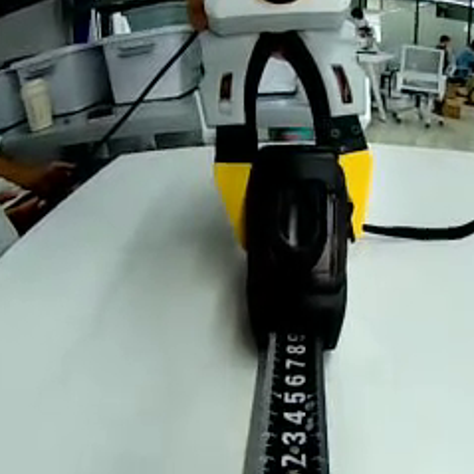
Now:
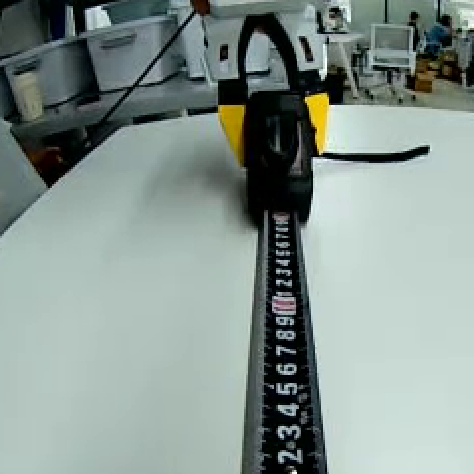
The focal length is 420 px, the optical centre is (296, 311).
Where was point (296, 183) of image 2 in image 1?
[324, 295]
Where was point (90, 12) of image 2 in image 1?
[114, 17]
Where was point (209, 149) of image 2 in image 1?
[213, 199]
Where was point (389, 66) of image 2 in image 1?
[418, 89]
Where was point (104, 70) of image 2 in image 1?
[119, 80]
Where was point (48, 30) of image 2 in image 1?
[71, 33]
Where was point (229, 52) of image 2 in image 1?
[232, 86]
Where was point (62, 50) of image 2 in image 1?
[77, 56]
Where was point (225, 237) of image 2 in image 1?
[214, 365]
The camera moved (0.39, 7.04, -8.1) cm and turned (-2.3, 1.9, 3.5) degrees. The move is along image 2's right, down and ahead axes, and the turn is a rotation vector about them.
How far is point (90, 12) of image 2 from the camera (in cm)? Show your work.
In image 1: (114, 17)
Lens distortion: too large to triangulate
Estimated depth ≈ 221.4 cm
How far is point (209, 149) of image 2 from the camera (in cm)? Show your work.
In image 1: (213, 199)
Lens distortion: too large to triangulate
Estimated depth ≈ 44.1 cm
